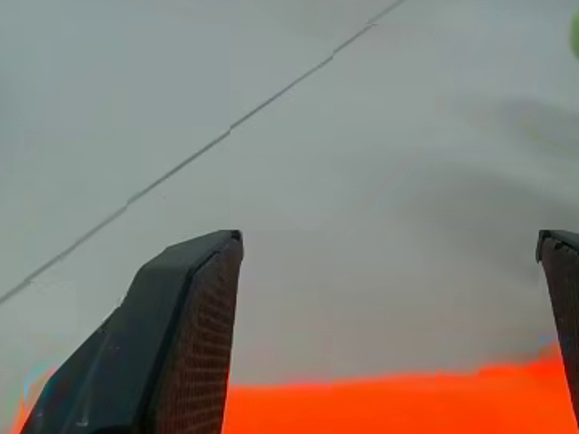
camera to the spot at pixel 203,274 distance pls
Approx. 8.2 cm
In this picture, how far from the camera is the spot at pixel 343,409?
Approx. 18.1 cm
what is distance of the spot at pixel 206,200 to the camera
Approx. 28.3 cm
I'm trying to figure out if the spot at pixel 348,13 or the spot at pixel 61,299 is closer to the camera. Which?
The spot at pixel 61,299
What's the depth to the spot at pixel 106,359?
Approx. 6.8 cm
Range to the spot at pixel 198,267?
Approx. 8.2 cm
